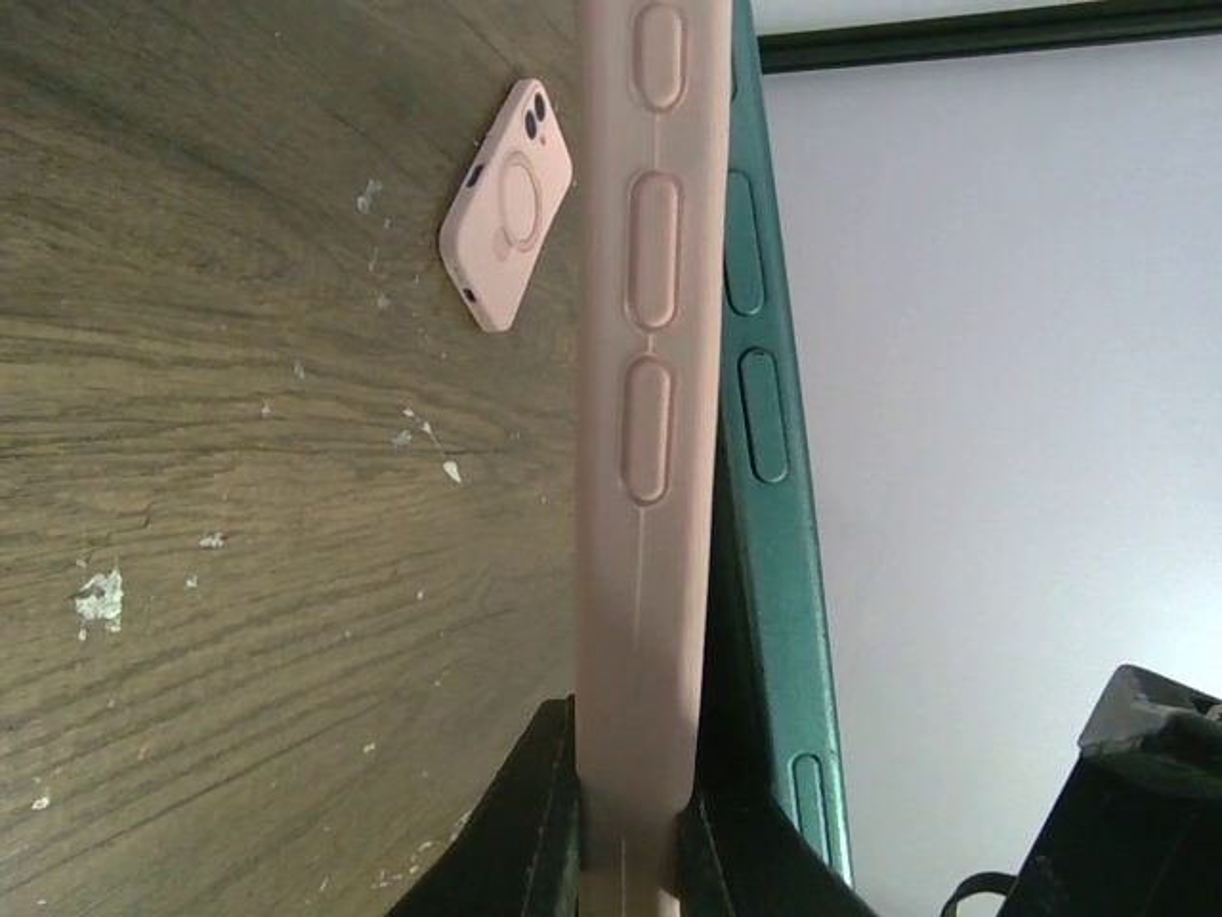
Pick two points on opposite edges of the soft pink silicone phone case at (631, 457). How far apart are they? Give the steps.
True size ≈ 1.1 cm
Edge pixels: (579, 457), (713, 458)
Size in the image = sqrt((713 - 579)^2 + (458 - 457)^2) = 134 px
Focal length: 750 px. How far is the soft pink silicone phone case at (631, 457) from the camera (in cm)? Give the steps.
Distance from the camera = focal length * true size / size in the image = 750 * 1.1 / 134 = 6.2 cm
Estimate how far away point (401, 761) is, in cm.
39.1
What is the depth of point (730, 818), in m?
0.062
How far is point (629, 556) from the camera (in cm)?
6.3
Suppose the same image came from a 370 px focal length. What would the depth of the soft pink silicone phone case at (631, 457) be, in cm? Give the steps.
Distance from the camera = focal length * true size / size in the image = 370 * 1.1 / 134 = 3.0 cm
